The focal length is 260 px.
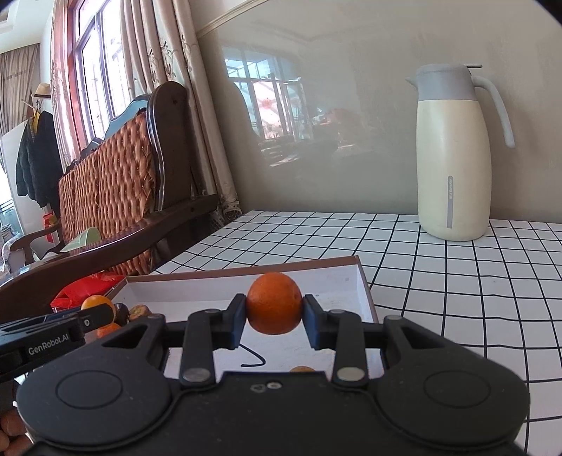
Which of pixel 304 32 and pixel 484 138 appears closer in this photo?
pixel 484 138

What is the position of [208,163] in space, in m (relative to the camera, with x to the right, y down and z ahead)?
(-0.179, -0.200, 0.673)

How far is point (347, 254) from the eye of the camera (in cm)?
38.0

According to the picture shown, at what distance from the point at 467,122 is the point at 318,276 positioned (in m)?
0.30

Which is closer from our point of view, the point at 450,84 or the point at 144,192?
the point at 450,84

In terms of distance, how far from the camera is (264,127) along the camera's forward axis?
0.59 meters

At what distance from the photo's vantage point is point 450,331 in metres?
0.20

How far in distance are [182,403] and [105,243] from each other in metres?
0.50

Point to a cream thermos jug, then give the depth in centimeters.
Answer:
(453, 154), 28.8 centimeters

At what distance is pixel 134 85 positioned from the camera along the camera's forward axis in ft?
2.17

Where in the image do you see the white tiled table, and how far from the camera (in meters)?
(457, 281), 0.258 meters

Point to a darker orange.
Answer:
[274,303]

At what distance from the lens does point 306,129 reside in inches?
21.21

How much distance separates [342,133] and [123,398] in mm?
548

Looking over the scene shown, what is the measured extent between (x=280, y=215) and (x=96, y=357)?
55.6 cm

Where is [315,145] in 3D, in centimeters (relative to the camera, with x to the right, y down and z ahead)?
(8.9, -20.2, 54.3)

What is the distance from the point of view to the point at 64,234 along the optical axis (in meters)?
1.38

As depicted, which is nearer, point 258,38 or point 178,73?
point 258,38

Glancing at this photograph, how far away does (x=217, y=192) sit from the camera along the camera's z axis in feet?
2.31

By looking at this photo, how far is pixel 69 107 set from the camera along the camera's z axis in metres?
1.27
